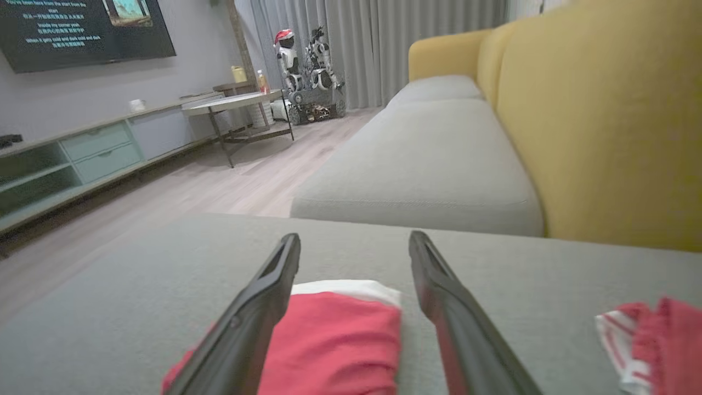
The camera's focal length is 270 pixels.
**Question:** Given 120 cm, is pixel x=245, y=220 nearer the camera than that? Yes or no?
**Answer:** Yes.

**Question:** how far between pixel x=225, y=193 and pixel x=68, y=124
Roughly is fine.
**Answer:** 126 cm.

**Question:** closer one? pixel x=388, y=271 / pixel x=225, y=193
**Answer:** Pixel x=388, y=271.

